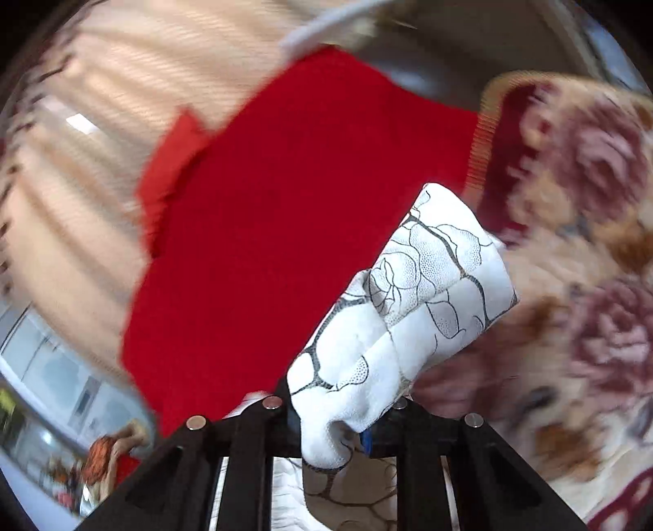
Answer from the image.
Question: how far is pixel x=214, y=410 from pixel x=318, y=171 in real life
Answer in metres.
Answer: Roughly 0.708 metres in a straight line.

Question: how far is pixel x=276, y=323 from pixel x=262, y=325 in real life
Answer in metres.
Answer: Roughly 0.041 metres in a straight line.

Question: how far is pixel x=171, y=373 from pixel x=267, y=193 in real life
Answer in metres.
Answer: Roughly 0.708 metres in a straight line.

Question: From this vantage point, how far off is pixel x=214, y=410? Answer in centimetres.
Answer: It's about 64.1 centimetres away.

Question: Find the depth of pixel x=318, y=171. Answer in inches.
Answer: Maybe 17.3 inches.

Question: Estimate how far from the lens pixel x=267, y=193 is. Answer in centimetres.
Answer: Close to 48.1 centimetres.

